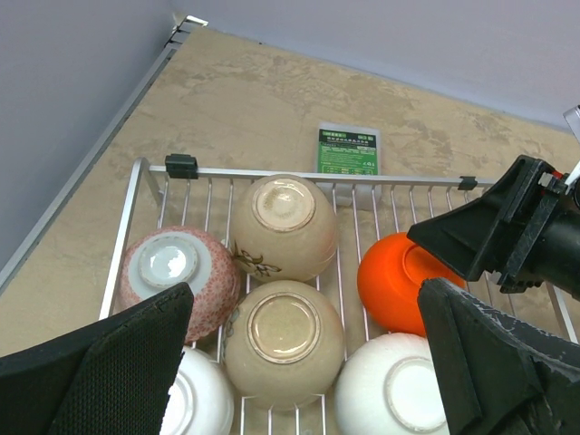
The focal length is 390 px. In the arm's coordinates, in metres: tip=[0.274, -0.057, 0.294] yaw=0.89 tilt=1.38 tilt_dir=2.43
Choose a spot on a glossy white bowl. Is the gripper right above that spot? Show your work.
Glossy white bowl: at (387, 389)
Going straight down, the gripper lands at: (288, 372)
Gap right in the picture ≈ 0.076 m
Gap up in the picture ≈ -0.011 m
Picture right, in the arm's axes = (cos(yaw), sin(yaw)) = (cos(0.89), sin(0.89)) = (0.629, 0.777)
Picture up, in the arm's axes = (-sin(yaw), cos(yaw)) = (-0.777, 0.629)
Move = gap right · picture right + gap up · picture up = 0.076 · (0.629, 0.777) + (-0.011) · (-0.777, 0.629) = (0.056, 0.052) m
Goal = tip + move = (0.274, -0.057) + (0.056, 0.052) = (0.330, -0.005) m
Length of the move = √(0.056² + 0.052²) = 0.076 m
Lined up (within 0.02 m)? 0.076 ≥ 0.02, so no
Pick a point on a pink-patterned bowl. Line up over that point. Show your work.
Pink-patterned bowl: at (178, 256)
Going straight down, the gripper lands at: (288, 372)
Gap right in the picture ≈ -0.099 m
Gap up in the picture ≈ 0.092 m
Picture right, in the arm's axes = (cos(yaw), sin(yaw)) = (cos(0.89), sin(0.89)) = (0.629, 0.777)
Picture up, in the arm's axes = (-sin(yaw), cos(yaw)) = (-0.777, 0.629)
Move = gap right · picture right + gap up · picture up = -0.099 · (0.629, 0.777) + 0.092 · (-0.777, 0.629) = (-0.134, -0.019) m
Goal = tip + move = (0.274, -0.057) + (-0.134, -0.019) = (0.140, -0.076) m
Length of the move = √((-0.134)² + (-0.019)²) = 0.135 m
Lined up before the move (within 0.02 m)? 0.135 ≥ 0.02, so no
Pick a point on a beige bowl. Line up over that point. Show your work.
Beige bowl: at (283, 217)
Going straight down, the gripper lands at: (288, 372)
Gap right in the picture ≈ -0.014 m
Gap up in the picture ≈ 0.134 m
Picture right, in the arm's axes = (cos(yaw), sin(yaw)) = (cos(0.89), sin(0.89)) = (0.629, 0.777)
Picture up, in the arm's axes = (-sin(yaw), cos(yaw)) = (-0.777, 0.629)
Move = gap right · picture right + gap up · picture up = -0.014 · (0.629, 0.777) + 0.134 · (-0.777, 0.629) = (-0.113, 0.073) m
Goal = tip + move = (0.274, -0.057) + (-0.113, 0.073) = (0.161, 0.016) m
Length of the move = √((-0.113)² + 0.073²) = 0.135 m
Lined up before the move (within 0.02 m)? 0.135 ≥ 0.02, so no
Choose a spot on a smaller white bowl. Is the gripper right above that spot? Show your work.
Smaller white bowl: at (200, 405)
Going straight down, the gripper lands at: (288, 372)
Gap right in the picture ≈ -0.064 m
Gap up in the picture ≈ -0.023 m
Picture right, in the arm's axes = (cos(yaw), sin(yaw)) = (cos(0.89), sin(0.89)) = (0.629, 0.777)
Picture up, in the arm's axes = (-sin(yaw), cos(yaw)) = (-0.777, 0.629)
Move = gap right · picture right + gap up · picture up = -0.064 · (0.629, 0.777) + (-0.023) · (-0.777, 0.629) = (-0.022, -0.064) m
Goal = tip + move = (0.274, -0.057) + (-0.022, -0.064) = (0.252, -0.121) m
Length of the move = √((-0.022)² + (-0.064)²) = 0.068 m
Lined up (within 0.02 m)? 0.068 ≥ 0.02, so no
